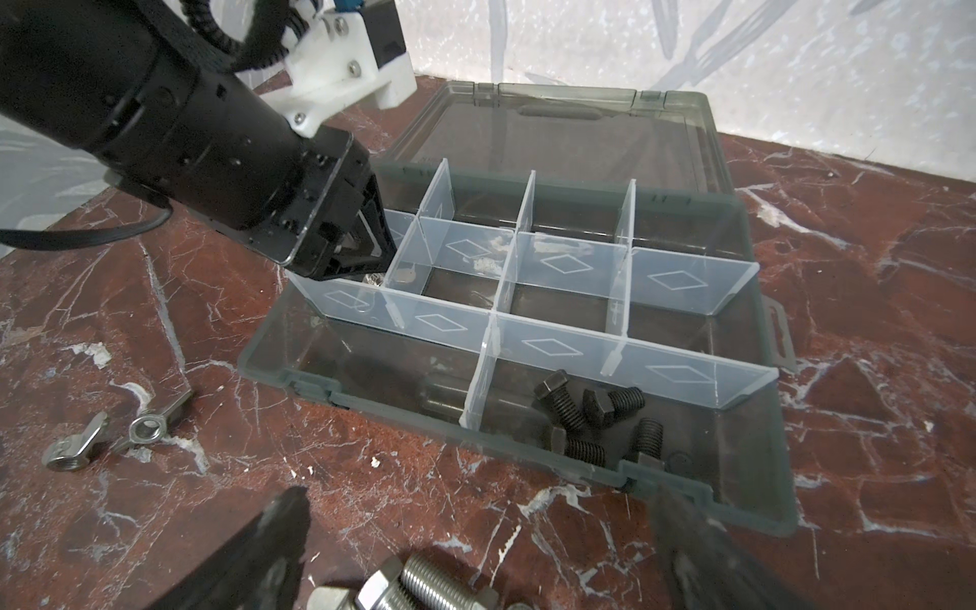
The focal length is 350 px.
Question: If this image were split down the middle into two tiles, which tile would lack the black screw at 648,439, right or left? Return JSON.
Answer: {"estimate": "left"}

Question: If the next step is grabbing the black bolt at 577,446, which way, left or right in the camera image, should the gripper head? Return JSON.
Answer: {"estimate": "right"}

